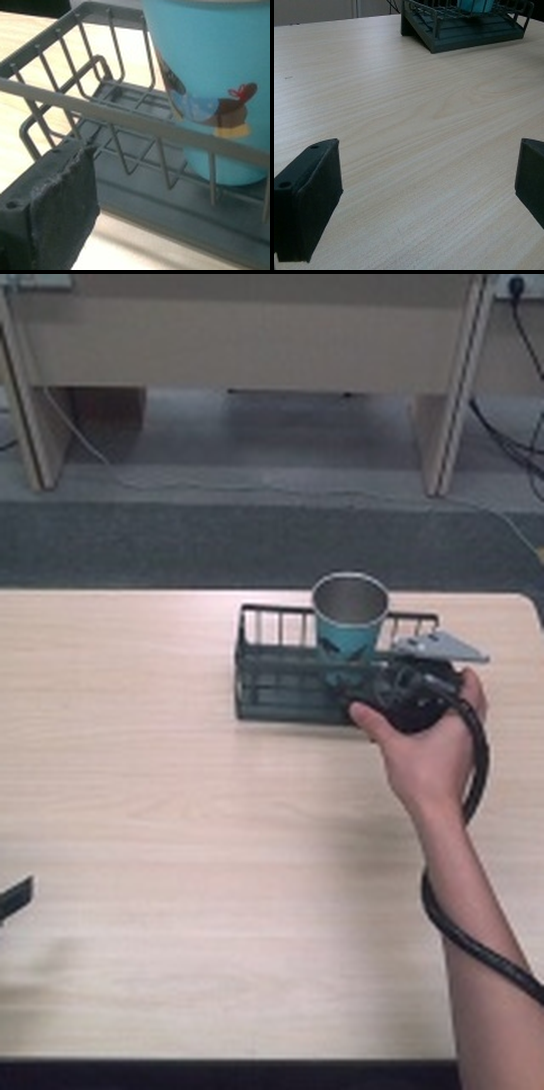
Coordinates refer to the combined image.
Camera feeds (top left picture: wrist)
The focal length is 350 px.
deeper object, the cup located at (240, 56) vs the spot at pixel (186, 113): The spot at pixel (186, 113).
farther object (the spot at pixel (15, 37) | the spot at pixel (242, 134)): The spot at pixel (15, 37).
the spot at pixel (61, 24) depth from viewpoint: 22.9 centimetres.
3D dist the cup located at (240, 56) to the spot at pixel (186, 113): 4.4 centimetres.
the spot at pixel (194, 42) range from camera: 11.9 centimetres.
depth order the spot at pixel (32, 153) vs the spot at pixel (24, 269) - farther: The spot at pixel (32, 153).
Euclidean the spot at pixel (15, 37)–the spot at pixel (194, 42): 36.9 centimetres.
